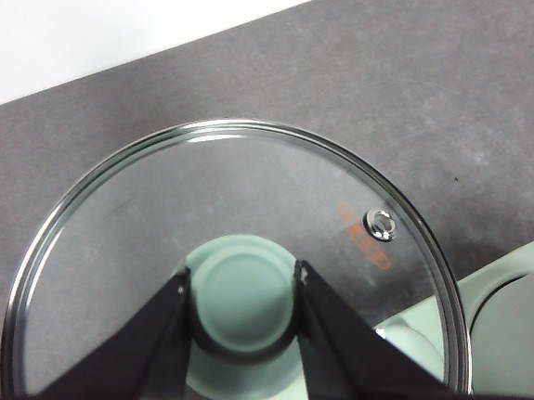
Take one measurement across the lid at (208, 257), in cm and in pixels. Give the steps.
True size ≈ 15.2 cm
Opposite edges: (26, 254), (445, 263)
Size in the image = √((445 - 26)² + (263 - 254)²) = 419 px
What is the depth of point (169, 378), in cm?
9.3
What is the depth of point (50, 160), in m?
0.44
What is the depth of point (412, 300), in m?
0.36
